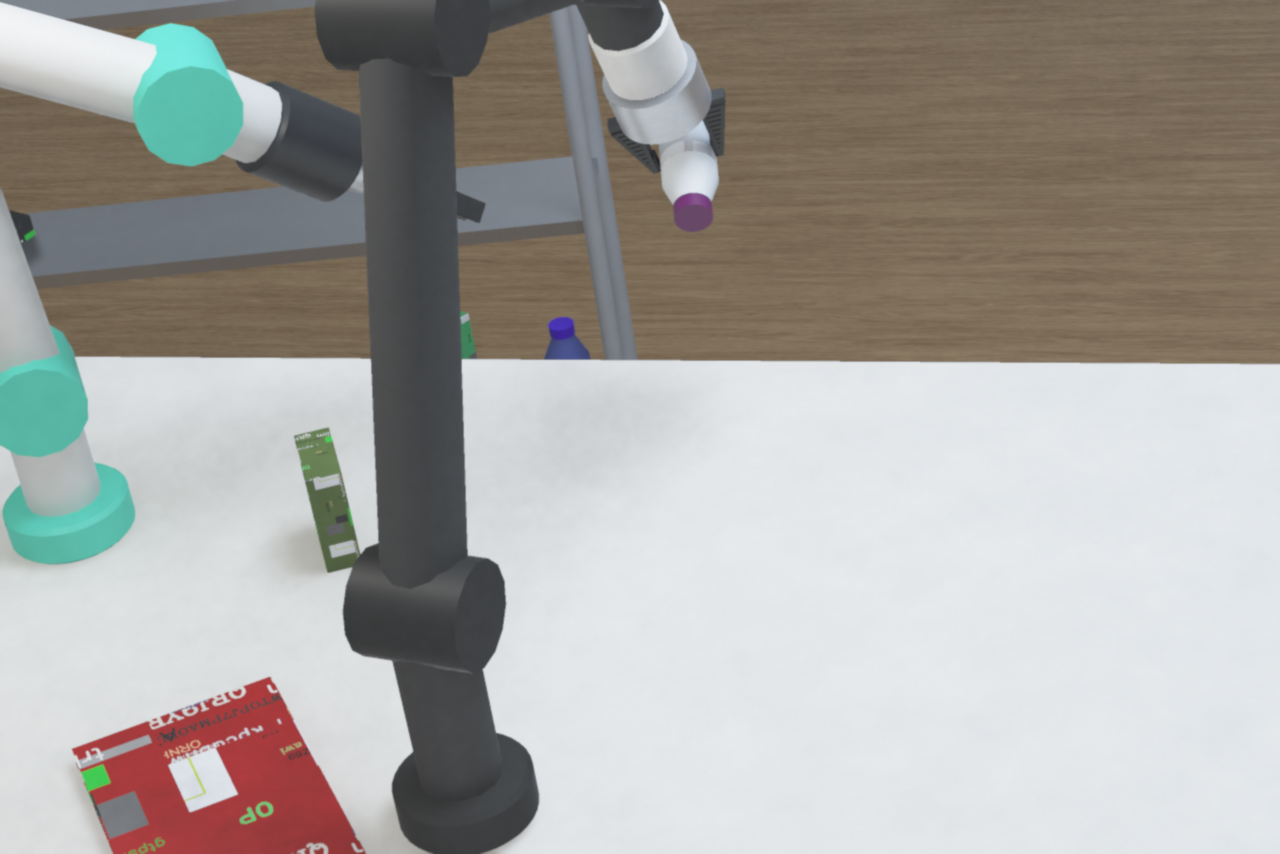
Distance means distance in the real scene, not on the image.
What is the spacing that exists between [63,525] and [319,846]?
46.1 centimetres

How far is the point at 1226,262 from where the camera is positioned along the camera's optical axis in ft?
12.719

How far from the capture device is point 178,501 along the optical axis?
2.166 meters

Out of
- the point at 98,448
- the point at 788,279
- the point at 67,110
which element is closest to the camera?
the point at 98,448

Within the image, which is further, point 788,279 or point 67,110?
point 67,110

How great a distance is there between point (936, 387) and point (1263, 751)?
0.518 meters

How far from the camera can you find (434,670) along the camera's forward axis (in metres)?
1.690

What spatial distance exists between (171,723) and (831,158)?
2590 millimetres

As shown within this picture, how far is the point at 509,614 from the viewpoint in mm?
1976

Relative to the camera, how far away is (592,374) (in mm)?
2248

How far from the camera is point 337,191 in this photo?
201.4 cm

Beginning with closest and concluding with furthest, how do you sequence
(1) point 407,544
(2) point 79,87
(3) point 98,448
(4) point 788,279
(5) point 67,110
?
1. (1) point 407,544
2. (2) point 79,87
3. (3) point 98,448
4. (4) point 788,279
5. (5) point 67,110

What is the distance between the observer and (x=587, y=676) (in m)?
1.901

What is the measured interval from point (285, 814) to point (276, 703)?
0.125 metres

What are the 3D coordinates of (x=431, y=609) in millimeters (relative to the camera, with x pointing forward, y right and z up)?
(1655, -132, -116)

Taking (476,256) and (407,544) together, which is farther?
(476,256)

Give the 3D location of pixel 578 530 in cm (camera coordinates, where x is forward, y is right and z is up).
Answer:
(205.6, -4.8, -8.1)

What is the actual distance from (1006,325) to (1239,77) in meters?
0.847

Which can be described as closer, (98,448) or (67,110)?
(98,448)

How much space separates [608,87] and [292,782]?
56.8 centimetres

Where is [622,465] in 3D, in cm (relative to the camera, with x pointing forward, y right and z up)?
(212.5, -1.4, -3.1)

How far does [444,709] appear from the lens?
5.603 feet

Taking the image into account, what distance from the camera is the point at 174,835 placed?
5.877 ft
